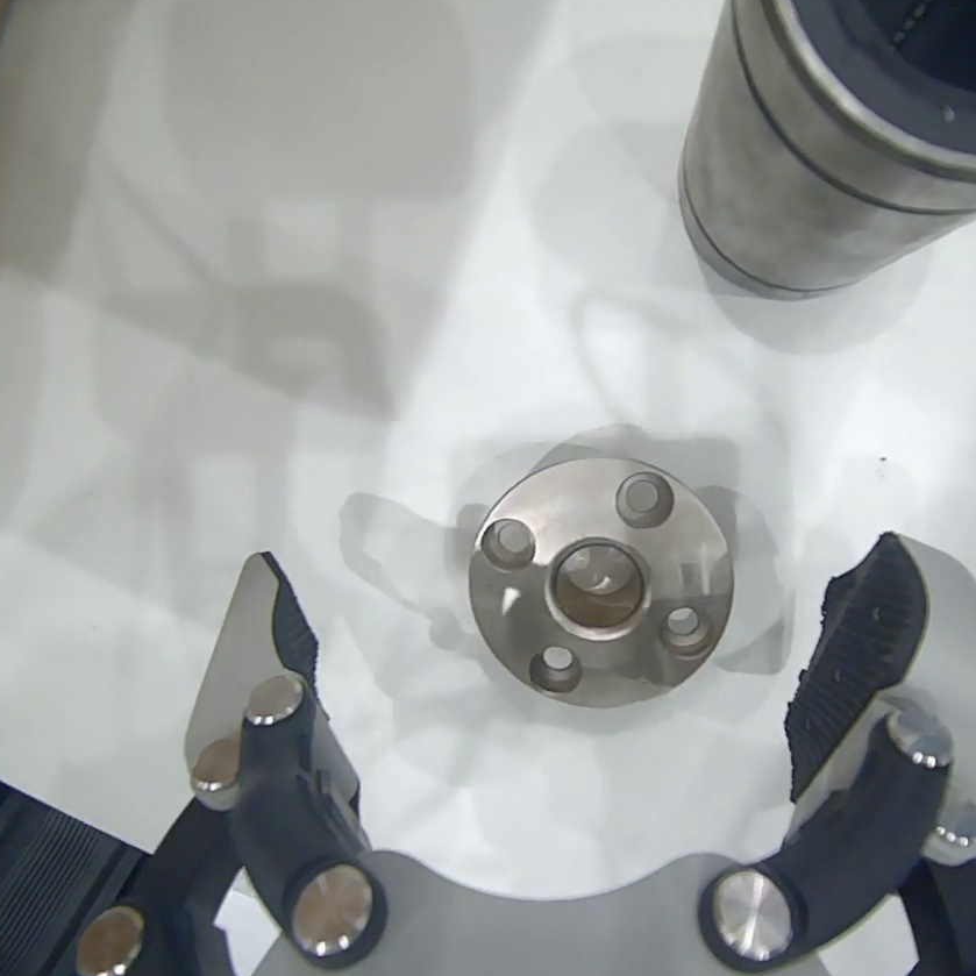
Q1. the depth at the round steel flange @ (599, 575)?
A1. Approximately 0.115 metres.

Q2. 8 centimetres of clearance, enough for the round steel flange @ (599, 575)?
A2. Yes.

